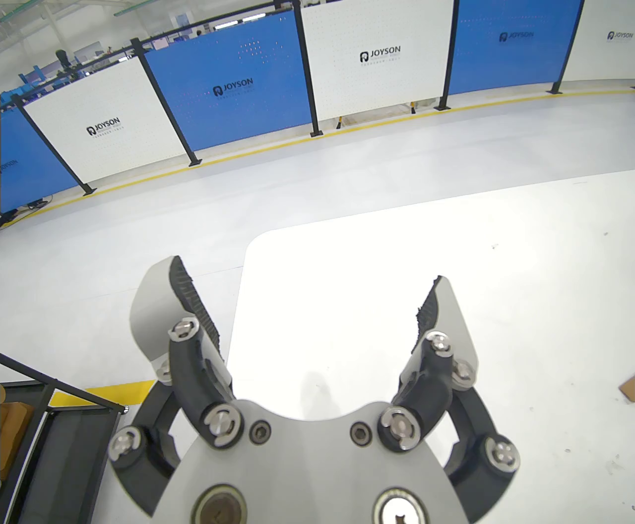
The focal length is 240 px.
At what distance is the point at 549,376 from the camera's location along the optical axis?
21.8 cm

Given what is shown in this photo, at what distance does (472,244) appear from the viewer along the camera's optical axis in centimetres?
34.9

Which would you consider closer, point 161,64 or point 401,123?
point 161,64

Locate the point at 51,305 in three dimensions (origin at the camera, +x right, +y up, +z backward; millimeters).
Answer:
(-1722, -254, -1472)

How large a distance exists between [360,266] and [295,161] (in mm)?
2159

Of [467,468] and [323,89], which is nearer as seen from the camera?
[467,468]

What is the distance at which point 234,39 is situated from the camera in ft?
6.428

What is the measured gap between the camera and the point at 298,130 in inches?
103.34

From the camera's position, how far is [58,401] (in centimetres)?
95.7

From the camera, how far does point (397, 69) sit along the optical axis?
2271mm

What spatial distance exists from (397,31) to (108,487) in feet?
11.728

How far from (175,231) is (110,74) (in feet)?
5.496

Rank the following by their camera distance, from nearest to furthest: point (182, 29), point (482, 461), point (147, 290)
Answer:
point (482, 461)
point (147, 290)
point (182, 29)

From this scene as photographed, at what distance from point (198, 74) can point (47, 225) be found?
2207mm

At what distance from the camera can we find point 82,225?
85.01 inches

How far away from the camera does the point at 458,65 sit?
89.70 inches

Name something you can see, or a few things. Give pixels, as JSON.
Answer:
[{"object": "carton", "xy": [627, 389]}]

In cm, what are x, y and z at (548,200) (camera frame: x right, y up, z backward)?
(41.6, 11.7, -38.5)
